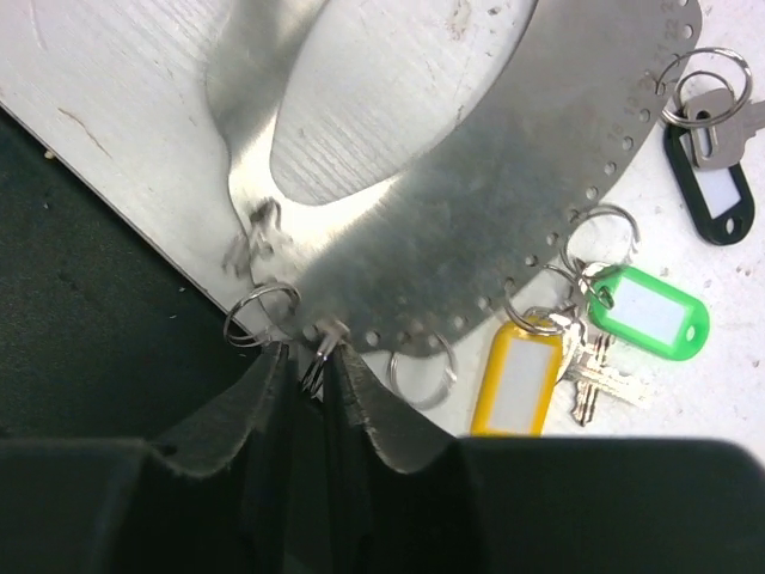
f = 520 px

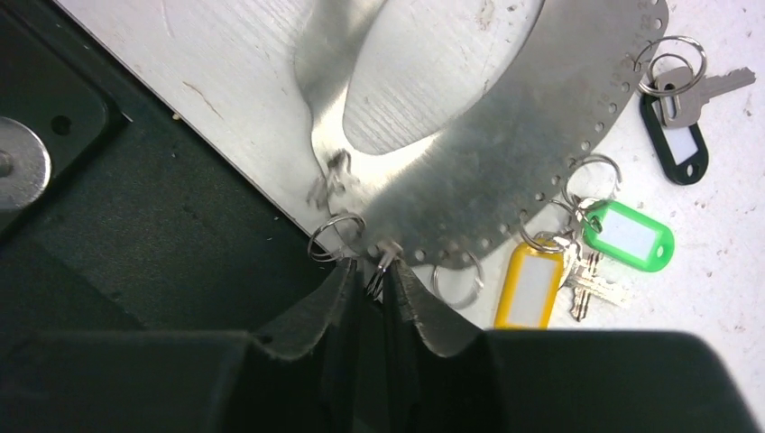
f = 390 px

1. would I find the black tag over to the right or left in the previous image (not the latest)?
Right
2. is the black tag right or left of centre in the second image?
Right
